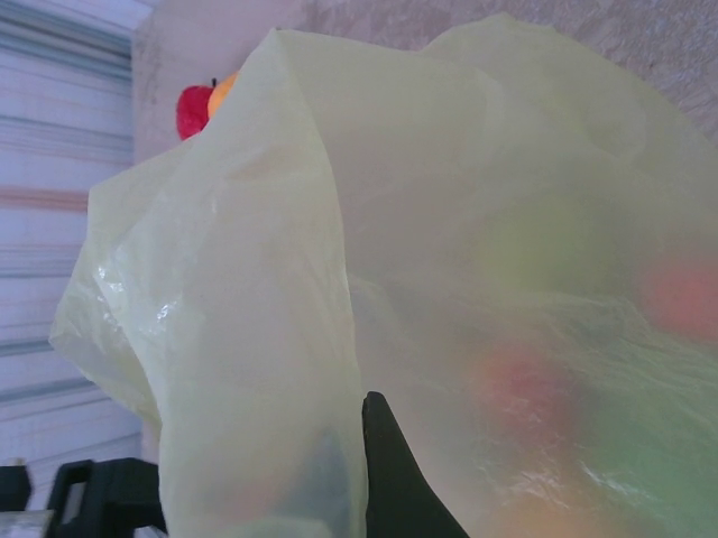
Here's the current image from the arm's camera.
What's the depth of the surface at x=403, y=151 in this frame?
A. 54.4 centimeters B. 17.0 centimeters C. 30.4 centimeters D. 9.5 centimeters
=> C
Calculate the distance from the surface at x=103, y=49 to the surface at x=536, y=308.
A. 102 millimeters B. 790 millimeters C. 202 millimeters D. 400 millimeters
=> B
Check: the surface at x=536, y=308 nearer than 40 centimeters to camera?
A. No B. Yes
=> B
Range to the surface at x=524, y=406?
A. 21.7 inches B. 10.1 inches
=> B
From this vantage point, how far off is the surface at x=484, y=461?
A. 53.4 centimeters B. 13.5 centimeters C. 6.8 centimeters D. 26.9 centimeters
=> D
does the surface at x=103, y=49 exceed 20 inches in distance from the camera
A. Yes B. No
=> A
